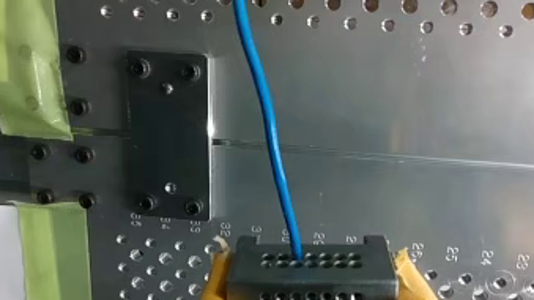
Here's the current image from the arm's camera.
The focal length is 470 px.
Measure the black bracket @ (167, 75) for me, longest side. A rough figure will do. 98 mm
